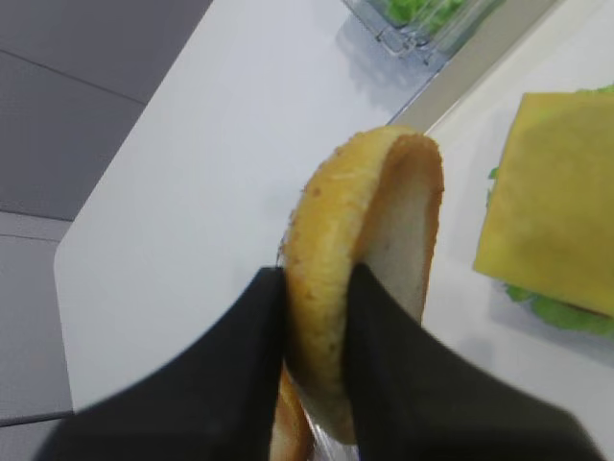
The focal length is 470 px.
Tell me the distance from the camera to the spot at (421, 74).
Options: 330 millimetres | 534 millimetres | 866 millimetres | 204 millimetres
330 millimetres
By what amount is the spot at (202, 95) deeper than the spot at (586, 287)?
Options: 628 millimetres | 327 millimetres
327 millimetres
Depth to the cheese near (552, 202), please.
Options: 335 millimetres | 128 millimetres | 207 millimetres
207 millimetres
